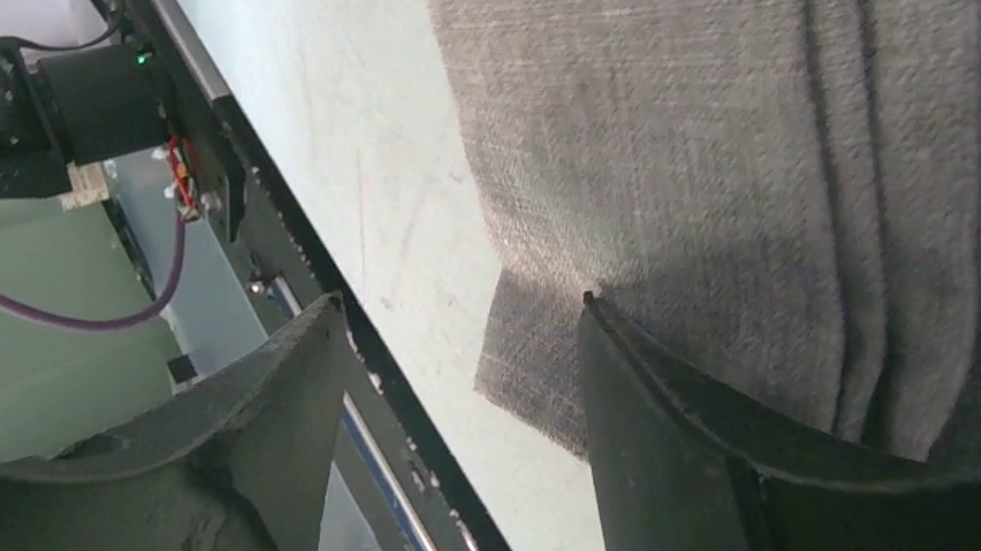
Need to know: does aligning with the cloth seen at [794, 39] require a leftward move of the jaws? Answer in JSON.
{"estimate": false}
